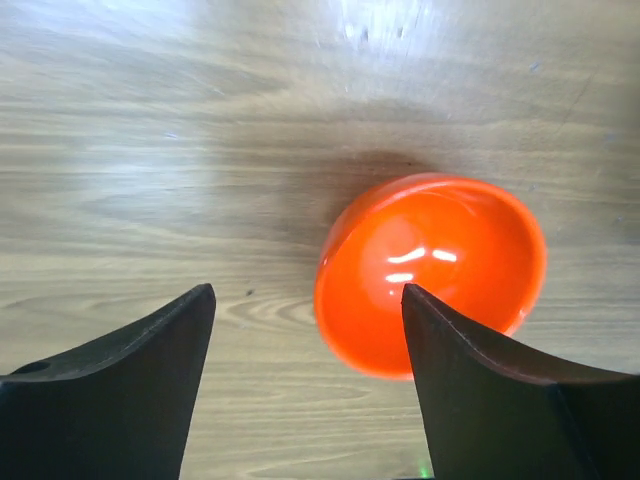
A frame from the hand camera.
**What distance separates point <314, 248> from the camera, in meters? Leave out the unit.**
0.232

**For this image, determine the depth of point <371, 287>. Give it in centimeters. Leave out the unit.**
21.7

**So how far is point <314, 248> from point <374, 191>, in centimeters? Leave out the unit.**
6.4

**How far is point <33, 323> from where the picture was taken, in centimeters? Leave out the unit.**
23.0

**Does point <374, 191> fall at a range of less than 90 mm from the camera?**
Nope

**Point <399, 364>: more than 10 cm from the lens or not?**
Yep

